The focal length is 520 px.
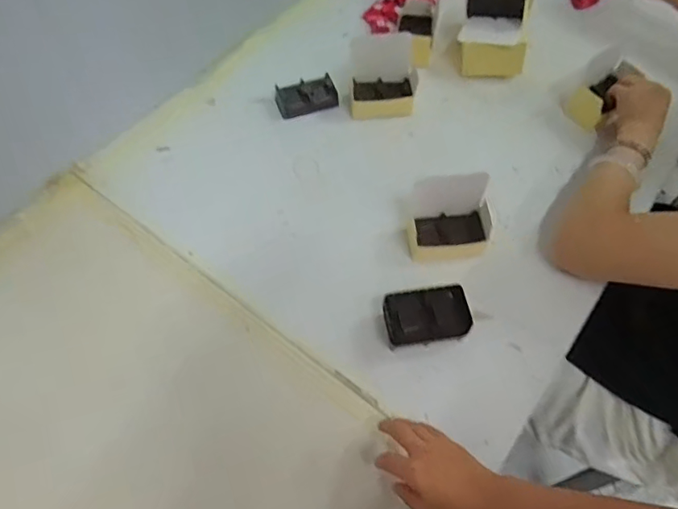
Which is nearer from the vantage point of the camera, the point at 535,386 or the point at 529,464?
the point at 535,386

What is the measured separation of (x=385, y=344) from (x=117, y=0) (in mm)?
563

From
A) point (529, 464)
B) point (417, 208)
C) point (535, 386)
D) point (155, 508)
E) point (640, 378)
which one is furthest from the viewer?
point (529, 464)

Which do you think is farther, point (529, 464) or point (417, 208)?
point (529, 464)

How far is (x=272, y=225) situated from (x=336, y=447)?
310 millimetres

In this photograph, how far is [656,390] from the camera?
2.520ft

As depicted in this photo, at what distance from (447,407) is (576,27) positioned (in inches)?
27.76

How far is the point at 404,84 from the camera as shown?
0.803 meters

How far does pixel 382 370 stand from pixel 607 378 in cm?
42.7

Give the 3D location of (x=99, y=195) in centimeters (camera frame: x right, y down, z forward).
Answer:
(-33.5, -8.3, 72.1)

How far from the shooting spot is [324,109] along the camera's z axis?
0.809 metres

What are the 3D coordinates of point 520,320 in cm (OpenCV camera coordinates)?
(22.4, 8.1, 63.5)

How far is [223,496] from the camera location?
55.2cm

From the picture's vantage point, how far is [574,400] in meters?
0.788

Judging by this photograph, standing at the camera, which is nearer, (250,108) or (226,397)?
(226,397)

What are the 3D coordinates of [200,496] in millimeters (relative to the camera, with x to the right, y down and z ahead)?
(-148, 259, 551)

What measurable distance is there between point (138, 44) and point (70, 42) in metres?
0.089

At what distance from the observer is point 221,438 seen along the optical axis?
57.0cm

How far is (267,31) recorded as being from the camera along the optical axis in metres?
0.938

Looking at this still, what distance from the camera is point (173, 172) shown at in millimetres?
748

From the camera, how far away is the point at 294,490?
1.812ft

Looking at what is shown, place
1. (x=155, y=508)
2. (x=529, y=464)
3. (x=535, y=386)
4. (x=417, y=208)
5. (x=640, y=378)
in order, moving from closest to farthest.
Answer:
(x=155, y=508), (x=535, y=386), (x=417, y=208), (x=640, y=378), (x=529, y=464)

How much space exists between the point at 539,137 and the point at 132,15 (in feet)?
1.970
